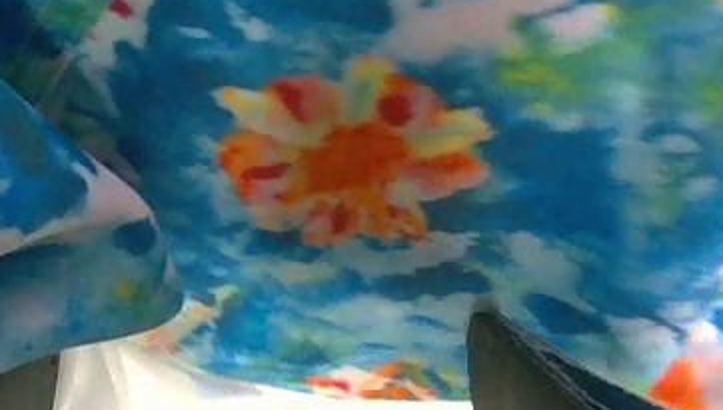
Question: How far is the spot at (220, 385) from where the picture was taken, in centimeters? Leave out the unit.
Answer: 18.3

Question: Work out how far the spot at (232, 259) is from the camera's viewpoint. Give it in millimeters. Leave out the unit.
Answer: 137

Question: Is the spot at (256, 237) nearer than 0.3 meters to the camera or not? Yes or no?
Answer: Yes

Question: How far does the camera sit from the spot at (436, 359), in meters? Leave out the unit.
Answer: 0.163

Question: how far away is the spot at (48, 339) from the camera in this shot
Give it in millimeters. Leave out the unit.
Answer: 112

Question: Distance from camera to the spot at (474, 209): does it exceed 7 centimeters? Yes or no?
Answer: Yes

